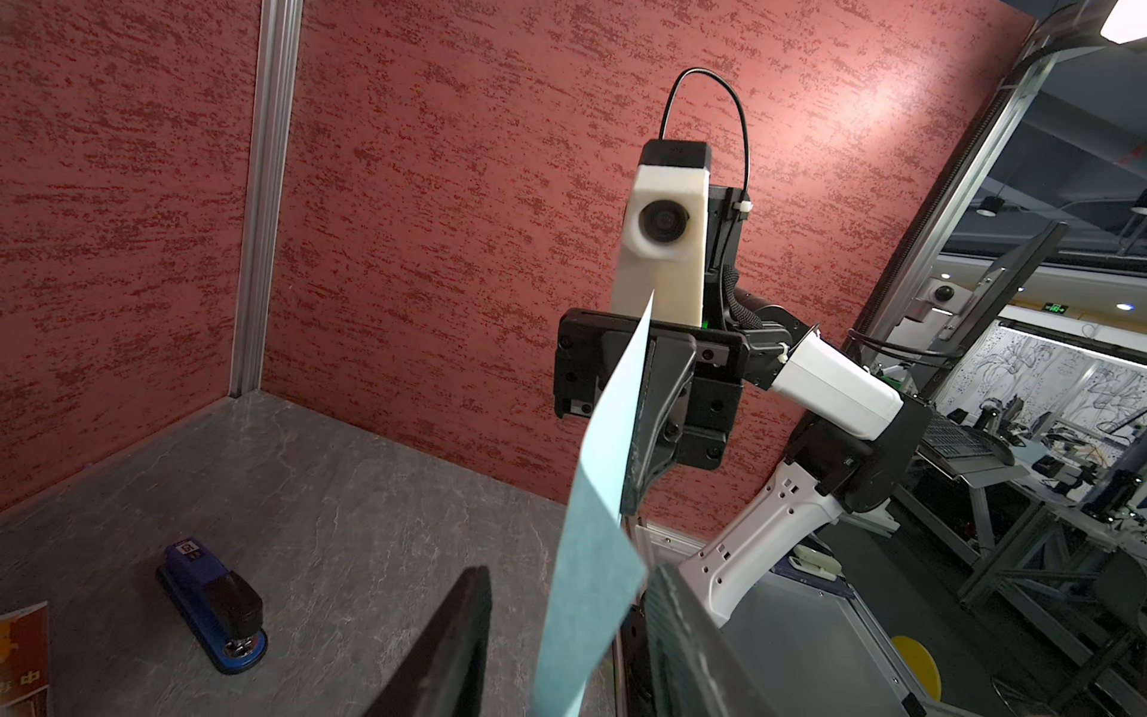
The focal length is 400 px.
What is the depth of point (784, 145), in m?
0.63
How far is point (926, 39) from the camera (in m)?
0.58
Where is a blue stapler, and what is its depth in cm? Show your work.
Location: (212, 596)
Edge pixels: (178, 542), (257, 662)
Size in the image = sqrt((257 - 178)^2 + (662 - 542)^2) = 144 px
True size: about 15.2 cm
Depth = focal length * true size / size in the image = 400 * 15.2 / 144 = 42.2 cm
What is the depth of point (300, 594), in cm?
47.5
